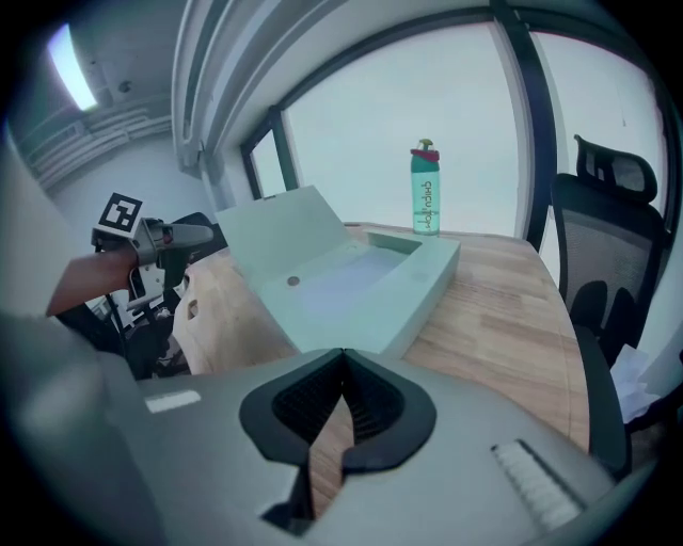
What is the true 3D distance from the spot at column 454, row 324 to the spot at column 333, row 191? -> Close to 119.1 cm.
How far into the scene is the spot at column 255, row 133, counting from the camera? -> It's 128.8 cm away.
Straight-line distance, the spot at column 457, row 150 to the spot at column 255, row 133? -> Best guess: 189.8 cm.
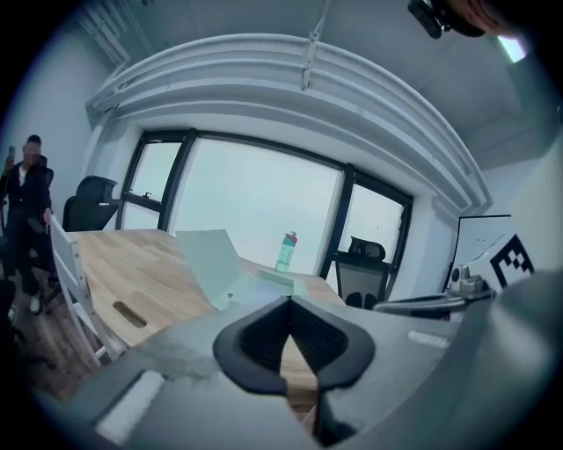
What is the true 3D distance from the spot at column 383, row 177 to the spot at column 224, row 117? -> Close to 156.7 cm.
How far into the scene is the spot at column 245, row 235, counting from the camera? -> It's 118.3 cm away.
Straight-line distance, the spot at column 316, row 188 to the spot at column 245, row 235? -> Best guess: 79.0 cm.
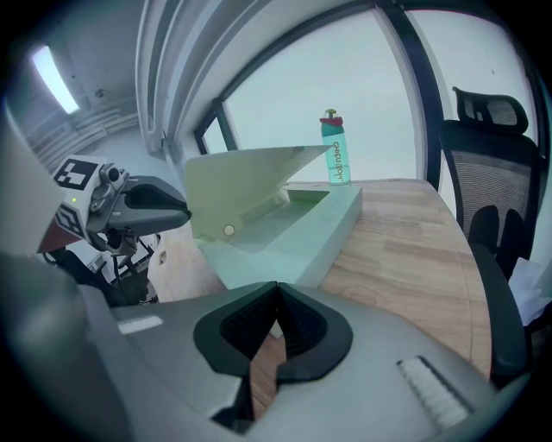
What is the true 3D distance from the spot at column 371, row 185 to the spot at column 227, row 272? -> Close to 51.1 cm.
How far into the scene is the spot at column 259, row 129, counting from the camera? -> It's 106.0 cm away.
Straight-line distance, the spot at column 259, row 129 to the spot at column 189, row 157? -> Best guess: 145.3 cm.
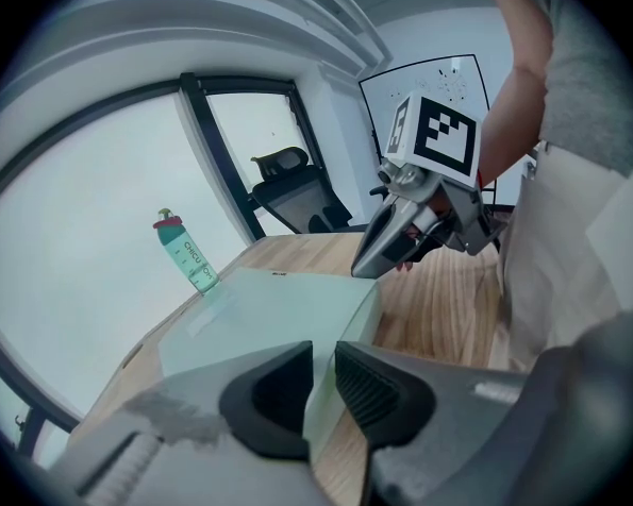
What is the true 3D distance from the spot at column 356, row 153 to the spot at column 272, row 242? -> Close to 112.4 cm.
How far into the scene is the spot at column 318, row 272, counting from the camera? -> It's 33.0 cm away.
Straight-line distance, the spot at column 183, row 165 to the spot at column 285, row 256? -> Best guess: 79.0 cm.
